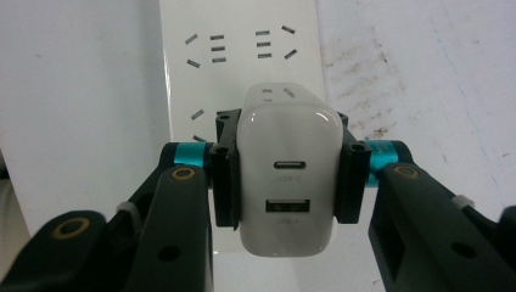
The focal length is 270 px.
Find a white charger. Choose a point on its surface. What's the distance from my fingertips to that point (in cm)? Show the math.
Where the fingertips would meet: pixel (278, 161), depth: about 11.2 cm
White charger: pixel (286, 177), depth: about 8.7 cm
Forward = object depth - fingertip depth = 8.7 - 11.2 = -2.5 cm
Right of the fingertips: about 0.1 cm
Down from the fingertips: about 0.4 cm
Distance = sqrt(forward^2 + right^2 + down^2) = sqrt((-2.5)^2 + 0.1^2 + 0.4^2) = 2.5 cm
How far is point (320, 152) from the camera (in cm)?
8.5
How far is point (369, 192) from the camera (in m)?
0.173
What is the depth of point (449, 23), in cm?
17.3
